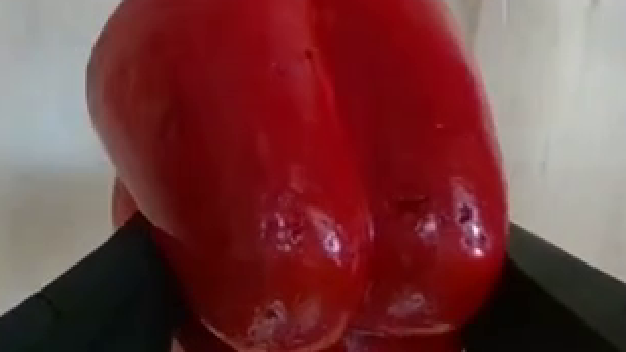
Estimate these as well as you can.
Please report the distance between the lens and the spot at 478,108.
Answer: Depth: 9.5 centimeters.
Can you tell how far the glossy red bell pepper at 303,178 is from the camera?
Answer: Close to 8.4 centimeters.
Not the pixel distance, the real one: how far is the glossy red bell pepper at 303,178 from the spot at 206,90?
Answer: Roughly 1.9 centimeters in a straight line.
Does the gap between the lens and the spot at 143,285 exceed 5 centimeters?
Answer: yes
